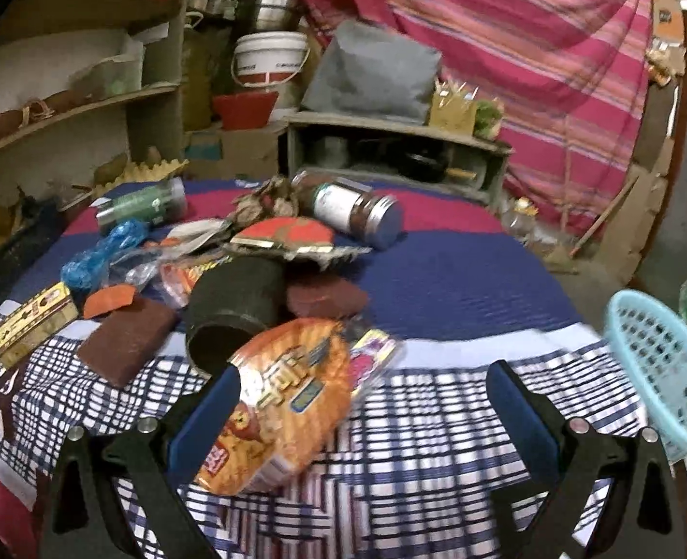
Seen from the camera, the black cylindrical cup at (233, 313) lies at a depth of 6.2 inches.
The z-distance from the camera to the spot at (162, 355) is 7.5 inches.
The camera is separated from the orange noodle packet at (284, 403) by 5.3 inches.
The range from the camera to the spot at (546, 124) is 41.4 inches.
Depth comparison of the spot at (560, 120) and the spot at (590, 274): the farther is the spot at (590, 274).
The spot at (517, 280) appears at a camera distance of 10.9 inches.
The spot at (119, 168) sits 27.8 inches from the camera.
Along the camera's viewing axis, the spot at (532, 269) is 11.6 inches out.
